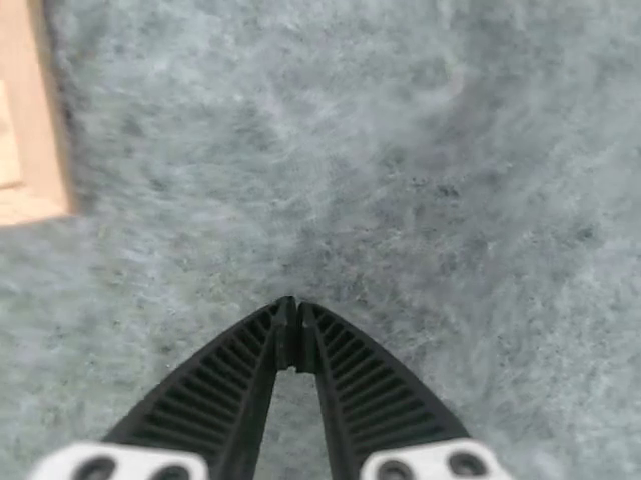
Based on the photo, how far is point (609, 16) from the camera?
0.484 ft

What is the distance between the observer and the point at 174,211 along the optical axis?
0.132 meters

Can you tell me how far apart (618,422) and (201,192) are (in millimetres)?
153

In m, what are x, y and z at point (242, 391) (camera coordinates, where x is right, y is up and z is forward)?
(-0.018, -0.031, 0.094)

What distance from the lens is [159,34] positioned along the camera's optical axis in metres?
0.132

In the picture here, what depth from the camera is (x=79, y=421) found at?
5.12 inches

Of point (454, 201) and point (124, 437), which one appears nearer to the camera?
point (124, 437)

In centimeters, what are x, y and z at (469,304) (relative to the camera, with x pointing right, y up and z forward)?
(4.4, -2.0, 14.2)

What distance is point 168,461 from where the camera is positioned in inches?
2.84

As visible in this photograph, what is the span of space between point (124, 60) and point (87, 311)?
73 millimetres

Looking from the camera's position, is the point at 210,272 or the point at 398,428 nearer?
the point at 398,428

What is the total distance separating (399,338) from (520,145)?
7.2 centimetres

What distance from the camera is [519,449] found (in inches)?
5.69

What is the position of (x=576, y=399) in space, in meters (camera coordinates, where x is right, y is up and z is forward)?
(0.080, -0.052, 0.147)

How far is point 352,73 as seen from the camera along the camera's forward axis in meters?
0.137

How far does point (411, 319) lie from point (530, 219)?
0.050m

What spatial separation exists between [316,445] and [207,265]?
6.3 centimetres

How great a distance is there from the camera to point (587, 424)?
147mm

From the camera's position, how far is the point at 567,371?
14.6 centimetres

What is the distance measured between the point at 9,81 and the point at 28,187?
0.029m

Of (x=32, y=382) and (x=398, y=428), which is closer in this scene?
(x=398, y=428)
